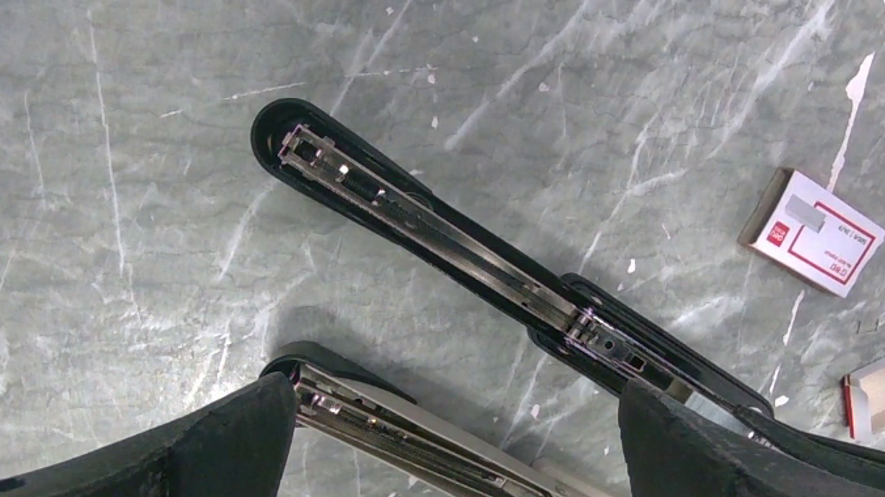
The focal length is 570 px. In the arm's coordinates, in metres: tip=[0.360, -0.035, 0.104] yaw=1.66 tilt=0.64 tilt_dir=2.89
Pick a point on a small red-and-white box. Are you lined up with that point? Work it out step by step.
Small red-and-white box: pixel (808, 232)
Where the gripper would land if lowered vertically: (407, 293)
Error right in the picture ≈ 0.189 m
Error up in the picture ≈ 0.024 m
Picture right, in the arm's axes = (cos(yaw), sin(yaw)) = (cos(1.66), sin(1.66)) = (-0.089, 0.996)
Picture up, in the arm's axes = (-sin(yaw), cos(yaw)) = (-0.996, -0.089)
Move = error right * picture right + error up * picture up = 0.189 * (-0.089, 0.996) + 0.024 * (-0.996, -0.089) = (-0.041, 0.186) m
New position = tip + move = (0.360, -0.035) + (-0.041, 0.186) = (0.319, 0.151) m
Distance to move = sqrt((-0.041)^2 + 0.186^2) = 0.190 m
Lined up (within 0.02 m)? 0.190 >= 0.02, so no
